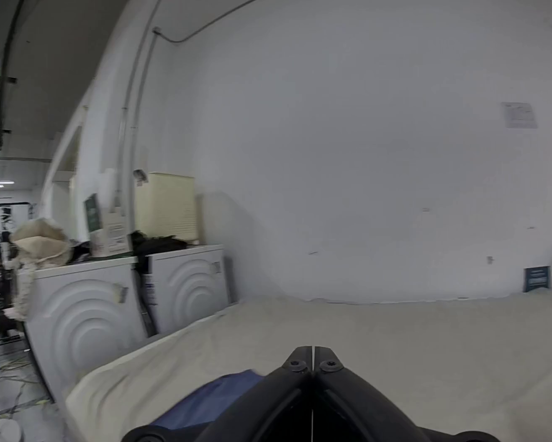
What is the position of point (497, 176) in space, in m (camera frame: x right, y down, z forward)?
(1.111, -0.265, 0.843)

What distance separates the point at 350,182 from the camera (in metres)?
1.256

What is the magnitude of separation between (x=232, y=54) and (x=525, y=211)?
2.375m

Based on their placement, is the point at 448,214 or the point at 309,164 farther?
the point at 309,164

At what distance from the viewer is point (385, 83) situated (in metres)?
1.148

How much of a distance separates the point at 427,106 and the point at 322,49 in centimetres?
80.8

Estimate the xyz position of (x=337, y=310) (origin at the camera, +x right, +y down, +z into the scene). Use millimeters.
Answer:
(272, 409, 1007)

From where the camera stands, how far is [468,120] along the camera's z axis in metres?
0.917

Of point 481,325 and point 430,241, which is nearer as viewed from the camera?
point 481,325

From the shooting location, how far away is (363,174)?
1221mm

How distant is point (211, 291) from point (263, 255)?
0.400 metres

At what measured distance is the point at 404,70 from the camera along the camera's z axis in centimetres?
108.8

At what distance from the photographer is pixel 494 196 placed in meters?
0.857

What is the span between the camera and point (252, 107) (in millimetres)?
1609

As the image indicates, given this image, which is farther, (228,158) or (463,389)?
(228,158)

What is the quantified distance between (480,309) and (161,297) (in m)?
1.470

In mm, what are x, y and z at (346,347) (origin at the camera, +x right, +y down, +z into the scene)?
(212, 395, 650)

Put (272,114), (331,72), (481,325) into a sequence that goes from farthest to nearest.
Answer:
1. (272,114)
2. (331,72)
3. (481,325)

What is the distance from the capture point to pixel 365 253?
47.49 inches

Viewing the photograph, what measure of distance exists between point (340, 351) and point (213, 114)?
73.37 inches

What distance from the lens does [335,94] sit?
130.3 cm

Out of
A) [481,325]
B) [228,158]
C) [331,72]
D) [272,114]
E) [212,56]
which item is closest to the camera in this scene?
[481,325]

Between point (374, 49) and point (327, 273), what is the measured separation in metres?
1.437
